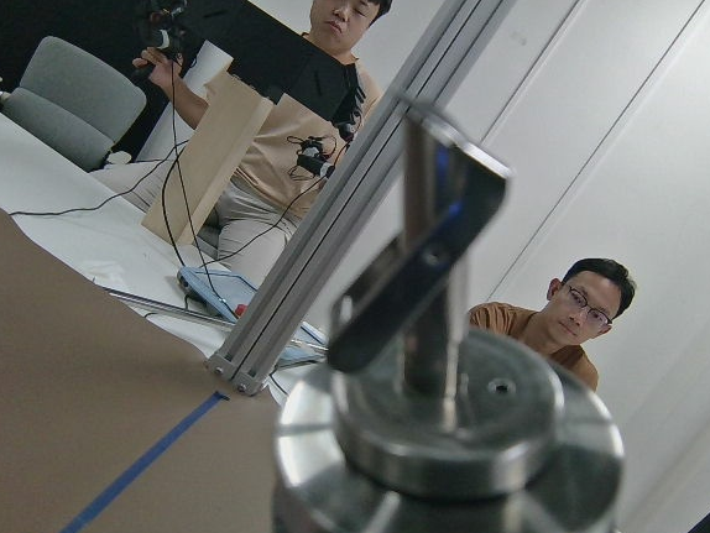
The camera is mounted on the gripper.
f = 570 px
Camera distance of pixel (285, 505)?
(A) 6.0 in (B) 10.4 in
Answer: A
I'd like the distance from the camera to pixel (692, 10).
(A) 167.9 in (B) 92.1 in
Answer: B
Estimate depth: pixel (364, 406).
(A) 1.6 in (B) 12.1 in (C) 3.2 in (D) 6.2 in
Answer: D
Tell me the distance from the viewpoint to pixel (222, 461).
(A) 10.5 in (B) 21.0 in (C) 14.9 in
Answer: B
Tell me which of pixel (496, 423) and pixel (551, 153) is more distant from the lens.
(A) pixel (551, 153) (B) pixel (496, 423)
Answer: A
